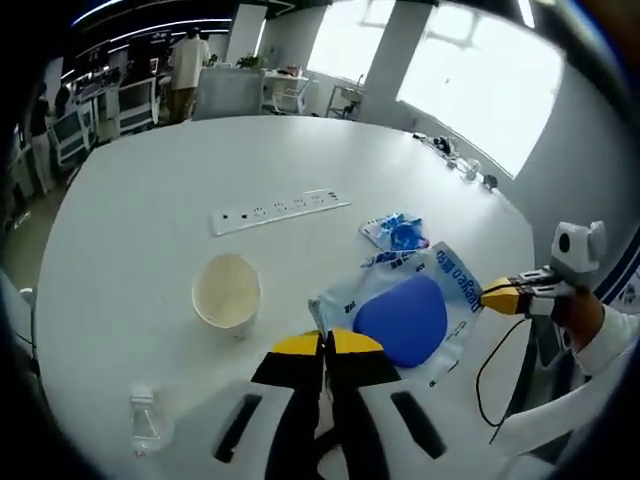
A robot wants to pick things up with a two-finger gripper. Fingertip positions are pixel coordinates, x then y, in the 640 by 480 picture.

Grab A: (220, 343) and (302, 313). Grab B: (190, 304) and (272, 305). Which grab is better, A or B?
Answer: B

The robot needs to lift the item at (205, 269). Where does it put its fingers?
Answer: [[191, 313], [268, 294]]

